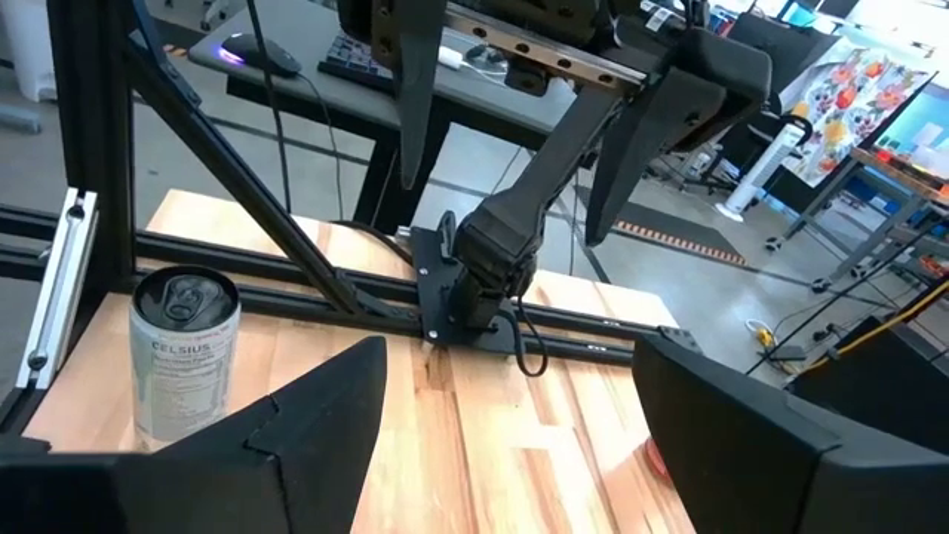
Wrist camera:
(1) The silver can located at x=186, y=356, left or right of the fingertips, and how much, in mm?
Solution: My estimate is 172 millimeters to the left.
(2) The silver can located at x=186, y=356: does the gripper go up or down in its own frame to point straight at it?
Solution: It's down.
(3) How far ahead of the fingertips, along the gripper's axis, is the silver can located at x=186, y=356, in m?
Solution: I'd say 0.139 meters.
